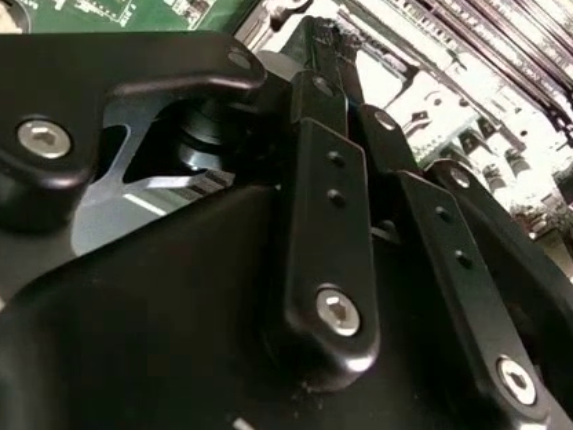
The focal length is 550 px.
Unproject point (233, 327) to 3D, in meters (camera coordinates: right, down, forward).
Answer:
(-0.007, 0.014, 0.071)

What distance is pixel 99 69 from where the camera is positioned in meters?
0.092

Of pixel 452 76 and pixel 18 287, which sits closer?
pixel 18 287

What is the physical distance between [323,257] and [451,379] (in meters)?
0.025

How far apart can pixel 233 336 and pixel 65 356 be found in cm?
2.1

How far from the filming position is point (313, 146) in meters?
0.098

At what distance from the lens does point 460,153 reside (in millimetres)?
228

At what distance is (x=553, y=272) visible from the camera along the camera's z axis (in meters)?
0.115

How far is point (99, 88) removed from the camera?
0.088 m

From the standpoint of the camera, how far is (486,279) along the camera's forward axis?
0.094 meters

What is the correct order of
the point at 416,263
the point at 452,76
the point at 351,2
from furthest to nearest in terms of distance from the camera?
the point at 452,76 > the point at 351,2 > the point at 416,263

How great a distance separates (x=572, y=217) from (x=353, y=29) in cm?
14.5

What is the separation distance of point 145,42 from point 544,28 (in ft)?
0.490

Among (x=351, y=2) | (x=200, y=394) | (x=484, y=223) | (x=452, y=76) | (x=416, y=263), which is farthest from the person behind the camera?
(x=452, y=76)

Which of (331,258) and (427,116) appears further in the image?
(427,116)

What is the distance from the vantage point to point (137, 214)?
249 millimetres

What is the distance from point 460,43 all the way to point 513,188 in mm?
78

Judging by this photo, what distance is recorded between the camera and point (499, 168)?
0.779 ft

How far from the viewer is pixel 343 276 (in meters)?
0.077

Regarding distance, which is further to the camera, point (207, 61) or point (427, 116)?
point (427, 116)

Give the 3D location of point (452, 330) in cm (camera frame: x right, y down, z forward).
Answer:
(2.4, 1.7, 8.2)

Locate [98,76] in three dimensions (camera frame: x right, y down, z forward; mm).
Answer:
(-32, -23, 90)
